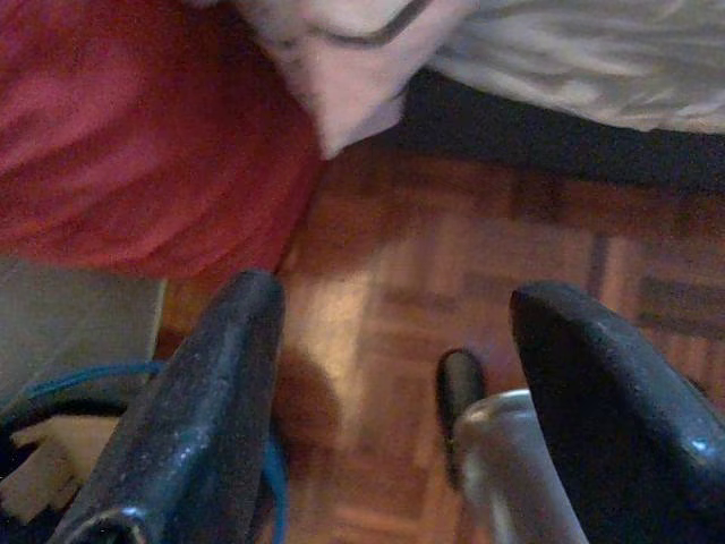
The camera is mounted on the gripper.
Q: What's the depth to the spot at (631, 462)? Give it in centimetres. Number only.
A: 6.1
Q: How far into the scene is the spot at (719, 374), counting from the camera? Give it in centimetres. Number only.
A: 61.5
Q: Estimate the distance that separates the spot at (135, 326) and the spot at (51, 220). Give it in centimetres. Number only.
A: 33.3
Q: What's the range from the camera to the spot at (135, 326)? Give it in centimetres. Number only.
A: 61.6
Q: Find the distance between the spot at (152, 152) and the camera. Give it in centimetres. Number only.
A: 36.1
